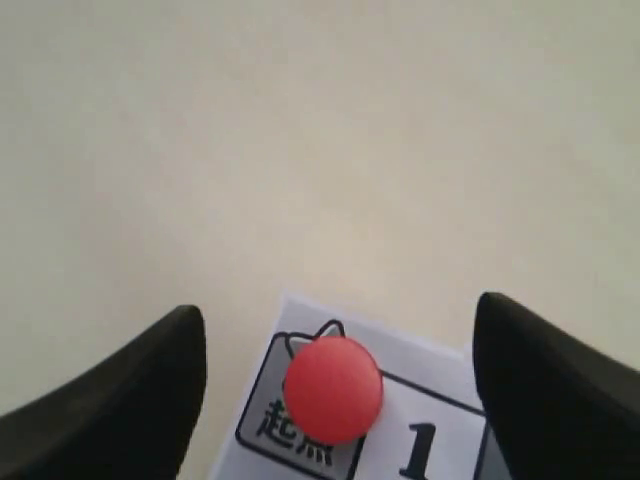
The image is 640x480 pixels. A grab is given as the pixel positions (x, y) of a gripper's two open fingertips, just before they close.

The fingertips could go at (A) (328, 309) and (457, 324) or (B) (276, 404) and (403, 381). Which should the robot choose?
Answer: B

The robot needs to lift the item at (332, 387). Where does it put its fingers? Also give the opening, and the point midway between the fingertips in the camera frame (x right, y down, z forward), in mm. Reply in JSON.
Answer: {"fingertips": [[296, 457], [378, 332]], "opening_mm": 57, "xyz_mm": [8, 69, 197]}

